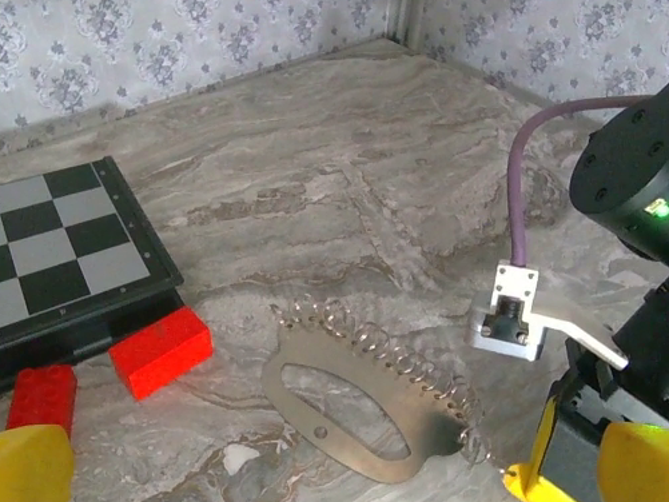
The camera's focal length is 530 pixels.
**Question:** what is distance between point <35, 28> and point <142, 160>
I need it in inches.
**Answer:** 6.5 inches

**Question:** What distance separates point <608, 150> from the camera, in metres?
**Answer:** 0.238 metres

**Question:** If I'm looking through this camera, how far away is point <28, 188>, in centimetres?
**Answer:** 42.8 centimetres

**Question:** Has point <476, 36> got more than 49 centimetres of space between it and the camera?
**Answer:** Yep

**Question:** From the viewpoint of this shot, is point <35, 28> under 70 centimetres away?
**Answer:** Yep

